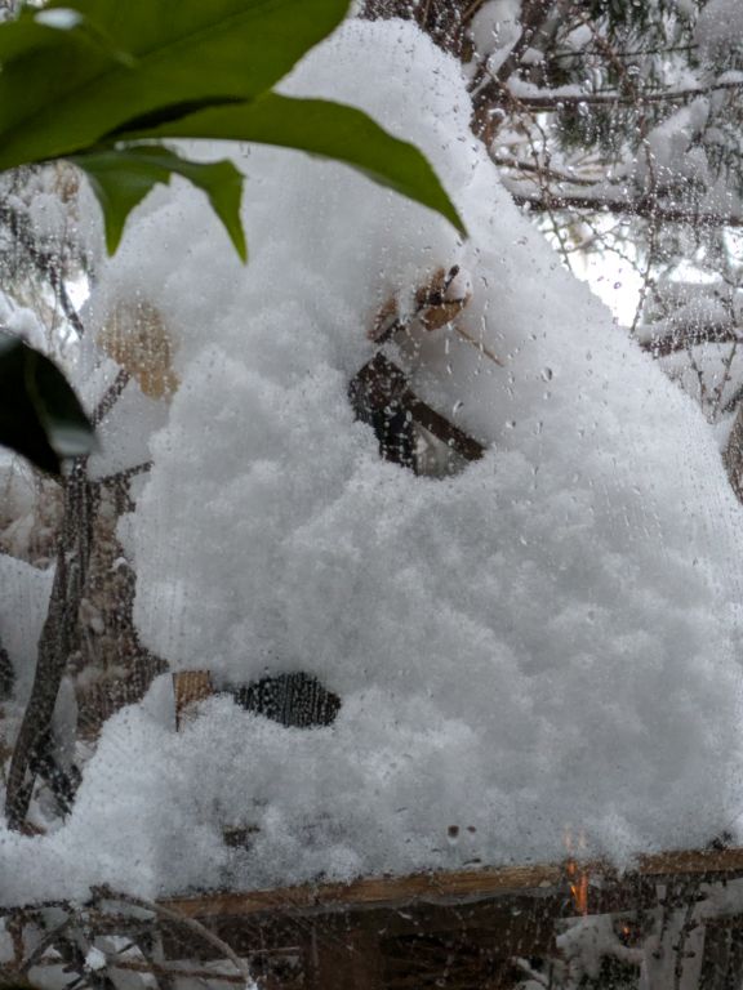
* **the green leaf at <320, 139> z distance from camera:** 21.1 inches
